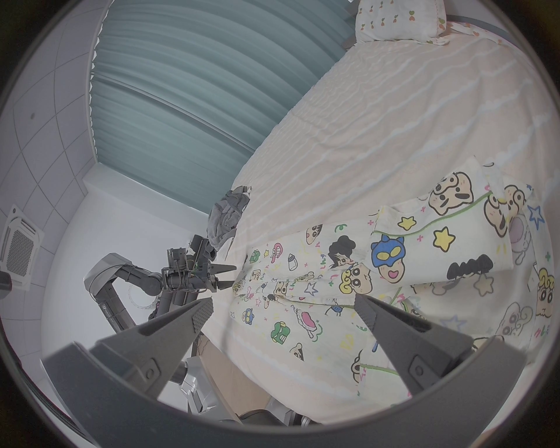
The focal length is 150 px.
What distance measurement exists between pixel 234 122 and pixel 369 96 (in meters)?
1.417

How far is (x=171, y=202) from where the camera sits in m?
2.306

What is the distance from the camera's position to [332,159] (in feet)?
1.085

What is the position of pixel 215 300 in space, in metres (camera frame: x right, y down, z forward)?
(-0.296, 0.351, 0.622)

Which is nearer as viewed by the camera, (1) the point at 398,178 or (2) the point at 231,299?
(1) the point at 398,178

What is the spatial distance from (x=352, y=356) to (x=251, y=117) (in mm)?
1696

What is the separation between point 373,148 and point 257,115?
1.412 m

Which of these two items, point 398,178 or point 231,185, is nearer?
point 398,178

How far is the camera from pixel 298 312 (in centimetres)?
22.4

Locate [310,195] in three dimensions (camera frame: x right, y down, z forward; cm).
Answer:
(7.2, -7.0, 35.2)

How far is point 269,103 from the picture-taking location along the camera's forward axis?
3.785 ft

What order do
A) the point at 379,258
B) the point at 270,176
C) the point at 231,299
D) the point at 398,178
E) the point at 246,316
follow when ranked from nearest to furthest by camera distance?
the point at 379,258
the point at 398,178
the point at 246,316
the point at 231,299
the point at 270,176

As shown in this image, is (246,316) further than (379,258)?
Yes

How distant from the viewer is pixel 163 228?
2.154 metres

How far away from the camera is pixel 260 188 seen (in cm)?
70.6

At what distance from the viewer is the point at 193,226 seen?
245.1 cm

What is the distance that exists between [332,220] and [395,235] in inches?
4.98

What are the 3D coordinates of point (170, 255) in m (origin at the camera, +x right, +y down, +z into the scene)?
(-0.300, 0.086, 0.356)

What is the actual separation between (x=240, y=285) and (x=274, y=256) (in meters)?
0.162

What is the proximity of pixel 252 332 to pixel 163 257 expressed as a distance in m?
2.563

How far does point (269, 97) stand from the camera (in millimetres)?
1107

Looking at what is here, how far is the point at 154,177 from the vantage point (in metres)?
1.911

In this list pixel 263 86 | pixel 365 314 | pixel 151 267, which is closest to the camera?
pixel 365 314
